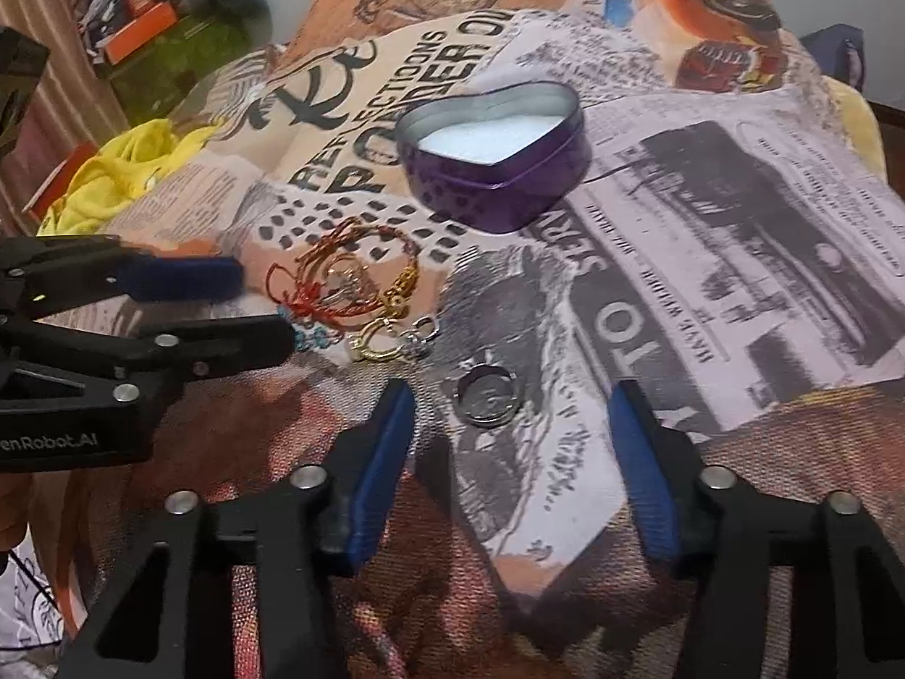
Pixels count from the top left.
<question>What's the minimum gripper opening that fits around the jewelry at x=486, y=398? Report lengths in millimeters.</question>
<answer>23 millimeters</answer>
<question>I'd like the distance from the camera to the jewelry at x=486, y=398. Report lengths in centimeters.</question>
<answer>14.6 centimeters</answer>
